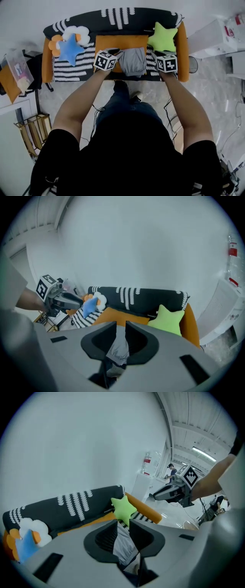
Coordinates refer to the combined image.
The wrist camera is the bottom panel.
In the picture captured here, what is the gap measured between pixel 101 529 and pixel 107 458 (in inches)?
24.61

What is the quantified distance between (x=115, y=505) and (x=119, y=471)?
43.8 cm

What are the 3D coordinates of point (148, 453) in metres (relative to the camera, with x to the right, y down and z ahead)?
(0.499, -0.702, 0.943)

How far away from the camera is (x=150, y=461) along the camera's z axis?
0.875 meters

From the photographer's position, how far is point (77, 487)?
0.458 m

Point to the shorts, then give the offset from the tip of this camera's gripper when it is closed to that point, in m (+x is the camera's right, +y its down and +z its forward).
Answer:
(125,543), offset (0.013, 0.293, 0.195)

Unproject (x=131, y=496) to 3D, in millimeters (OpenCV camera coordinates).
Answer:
(144, 91, 847)

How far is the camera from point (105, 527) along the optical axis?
0.242 feet

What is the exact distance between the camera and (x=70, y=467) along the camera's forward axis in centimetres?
35.1

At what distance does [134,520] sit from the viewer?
101mm

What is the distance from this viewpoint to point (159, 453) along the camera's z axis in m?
0.809

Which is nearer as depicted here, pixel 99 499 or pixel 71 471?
pixel 71 471

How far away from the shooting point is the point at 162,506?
1735 millimetres

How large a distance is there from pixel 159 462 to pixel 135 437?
23.53 inches

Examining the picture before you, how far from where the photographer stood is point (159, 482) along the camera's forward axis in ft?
5.529

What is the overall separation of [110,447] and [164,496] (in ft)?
2.022

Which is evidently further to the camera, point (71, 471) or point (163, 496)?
point (71, 471)

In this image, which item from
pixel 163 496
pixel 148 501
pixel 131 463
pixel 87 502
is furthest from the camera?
pixel 148 501
